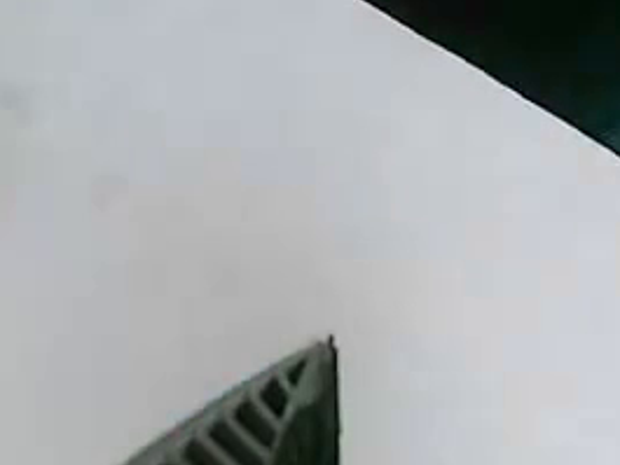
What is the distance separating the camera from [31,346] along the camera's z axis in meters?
0.388

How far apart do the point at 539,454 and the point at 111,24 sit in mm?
252

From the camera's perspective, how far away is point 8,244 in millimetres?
405

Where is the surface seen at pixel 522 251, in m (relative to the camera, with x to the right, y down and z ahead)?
(0.090, 0.008, 0.441)

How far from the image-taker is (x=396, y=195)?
1.454 feet

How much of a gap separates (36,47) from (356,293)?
0.170 meters

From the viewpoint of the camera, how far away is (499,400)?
407 millimetres

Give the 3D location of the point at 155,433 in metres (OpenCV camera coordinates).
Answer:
(-0.053, 0.069, 0.380)

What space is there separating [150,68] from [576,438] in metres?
0.231

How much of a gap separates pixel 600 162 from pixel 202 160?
7.05 inches

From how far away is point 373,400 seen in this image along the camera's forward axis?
399mm

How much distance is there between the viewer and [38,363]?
385 mm

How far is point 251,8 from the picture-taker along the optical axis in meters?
0.478

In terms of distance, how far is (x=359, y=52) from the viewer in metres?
0.477

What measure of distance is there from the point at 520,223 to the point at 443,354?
0.238ft

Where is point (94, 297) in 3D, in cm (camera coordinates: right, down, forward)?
(-7.9, 2.4, 40.1)

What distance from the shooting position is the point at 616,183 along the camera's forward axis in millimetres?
467
